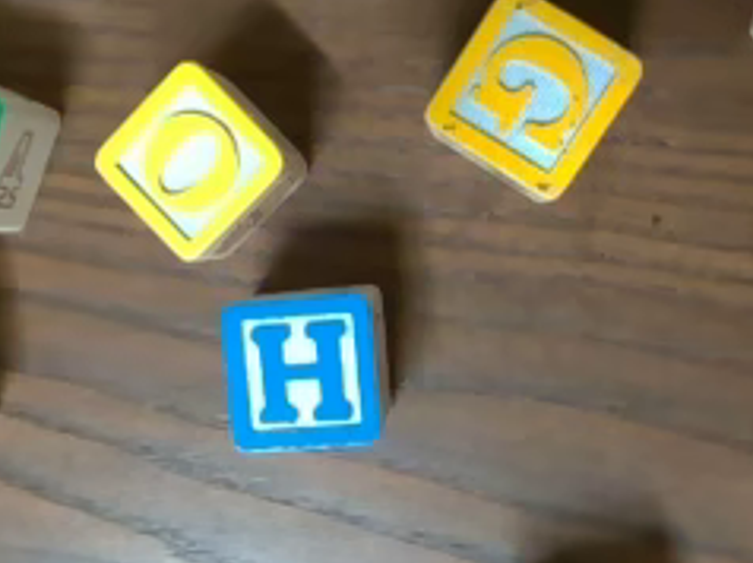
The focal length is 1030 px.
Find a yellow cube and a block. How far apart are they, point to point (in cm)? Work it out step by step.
Yellow cube: pixel (197, 162), depth ≈ 20.6 cm
Block: pixel (542, 80), depth ≈ 19.1 cm
Difference across the image ≈ 6.6 cm
Depth difference = 20.6 - 19.1 = 1.5 cm
Straight-line distance = √(difference across the image² + depth difference²) = √(6.6² + 1.5²) = 6.8 cm
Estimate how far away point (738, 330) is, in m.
0.22
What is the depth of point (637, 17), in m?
0.21
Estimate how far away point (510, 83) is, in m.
0.19
